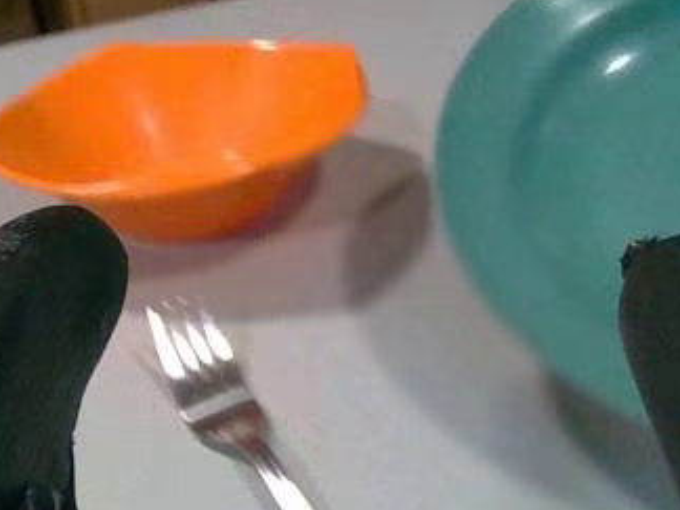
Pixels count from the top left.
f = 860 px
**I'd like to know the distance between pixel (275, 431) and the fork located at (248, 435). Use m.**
0.009 m

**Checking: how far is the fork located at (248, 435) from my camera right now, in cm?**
27.4 cm

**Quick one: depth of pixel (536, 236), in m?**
0.260 m

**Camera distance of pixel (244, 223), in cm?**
38.0 cm

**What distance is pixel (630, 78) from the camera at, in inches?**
11.3 in

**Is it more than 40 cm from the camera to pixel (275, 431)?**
Nope

